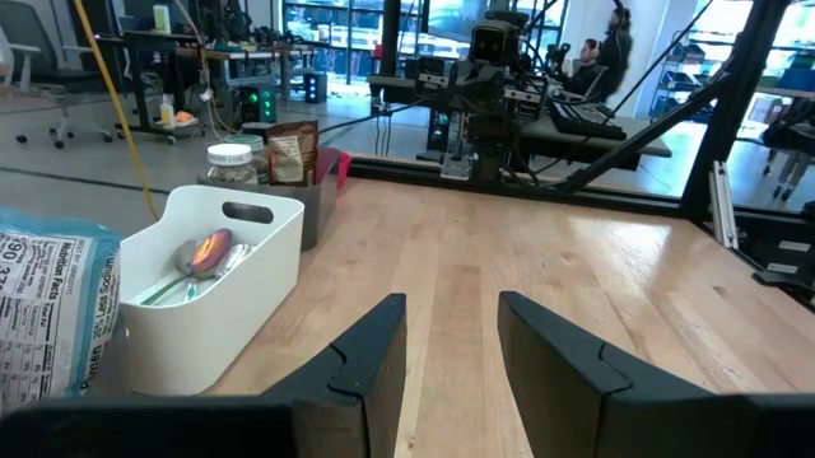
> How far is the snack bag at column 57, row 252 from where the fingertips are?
Something like 0.204 metres.
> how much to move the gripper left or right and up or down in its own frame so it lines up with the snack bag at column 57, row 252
Shift 0.183 metres to the left and 0.022 metres down.
